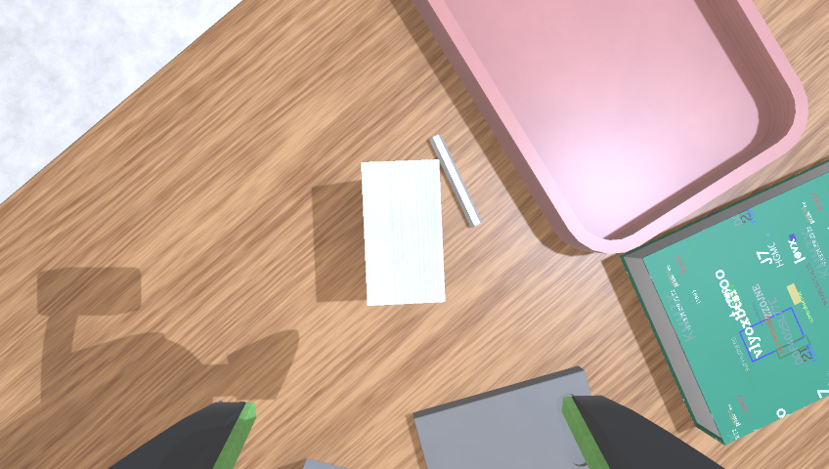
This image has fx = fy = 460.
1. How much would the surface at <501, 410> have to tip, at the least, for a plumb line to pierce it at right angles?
0 degrees
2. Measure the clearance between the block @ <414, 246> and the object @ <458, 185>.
1 cm
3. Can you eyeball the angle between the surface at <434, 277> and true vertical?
90 degrees
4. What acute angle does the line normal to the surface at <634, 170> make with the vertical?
0 degrees
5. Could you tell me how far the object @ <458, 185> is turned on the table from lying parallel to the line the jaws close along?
65 degrees
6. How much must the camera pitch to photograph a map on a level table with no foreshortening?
2 degrees
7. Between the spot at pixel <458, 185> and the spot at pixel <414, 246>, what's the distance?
9 cm
